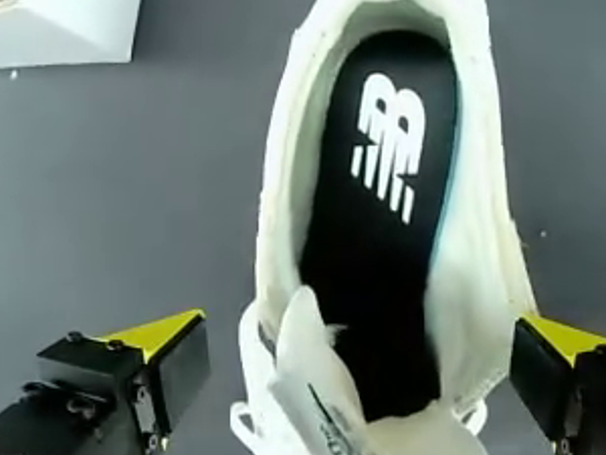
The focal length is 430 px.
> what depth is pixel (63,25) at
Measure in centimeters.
15.0
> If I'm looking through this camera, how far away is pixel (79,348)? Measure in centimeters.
8.2
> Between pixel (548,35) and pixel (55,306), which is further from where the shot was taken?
pixel (55,306)
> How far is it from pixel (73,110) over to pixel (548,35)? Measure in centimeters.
28.3
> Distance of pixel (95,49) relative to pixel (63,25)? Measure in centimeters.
4.0
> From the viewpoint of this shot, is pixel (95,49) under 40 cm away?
yes
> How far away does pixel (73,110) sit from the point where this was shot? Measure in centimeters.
22.5
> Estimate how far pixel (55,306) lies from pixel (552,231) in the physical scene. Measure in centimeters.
31.1
